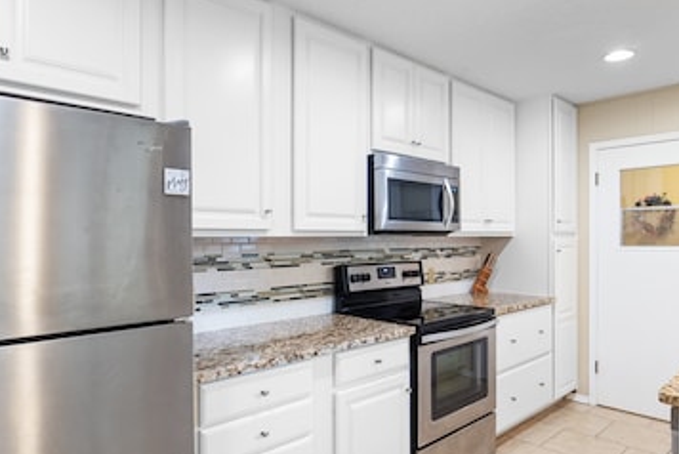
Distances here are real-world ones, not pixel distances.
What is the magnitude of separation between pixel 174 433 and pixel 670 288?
329 cm

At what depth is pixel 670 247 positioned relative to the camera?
3.23 m

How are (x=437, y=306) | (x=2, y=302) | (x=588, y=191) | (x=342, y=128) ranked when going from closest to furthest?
(x=2, y=302) → (x=342, y=128) → (x=437, y=306) → (x=588, y=191)

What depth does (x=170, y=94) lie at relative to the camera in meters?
1.77

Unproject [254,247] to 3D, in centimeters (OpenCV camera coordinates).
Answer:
(-42, 10, 241)

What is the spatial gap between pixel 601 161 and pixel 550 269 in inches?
36.7

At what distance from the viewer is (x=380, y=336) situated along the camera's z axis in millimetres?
2139

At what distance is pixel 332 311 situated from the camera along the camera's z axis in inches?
108

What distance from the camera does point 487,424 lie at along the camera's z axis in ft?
8.85

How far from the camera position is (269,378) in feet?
5.74

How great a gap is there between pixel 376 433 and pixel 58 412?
1.36m

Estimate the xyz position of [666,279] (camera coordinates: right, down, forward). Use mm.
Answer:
(2240, 361, 3229)

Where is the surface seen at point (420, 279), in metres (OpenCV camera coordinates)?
(0.53, 0.34, 3.09)

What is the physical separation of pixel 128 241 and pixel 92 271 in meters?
0.12

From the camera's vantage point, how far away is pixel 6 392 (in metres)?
1.11

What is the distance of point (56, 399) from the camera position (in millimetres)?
1173

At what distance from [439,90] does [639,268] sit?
1927 mm

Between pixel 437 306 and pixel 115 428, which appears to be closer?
pixel 115 428

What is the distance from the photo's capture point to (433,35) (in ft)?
8.06

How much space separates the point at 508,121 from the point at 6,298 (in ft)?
10.8

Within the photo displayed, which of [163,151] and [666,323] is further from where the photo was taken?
[666,323]

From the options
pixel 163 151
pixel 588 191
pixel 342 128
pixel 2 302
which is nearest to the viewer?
pixel 2 302
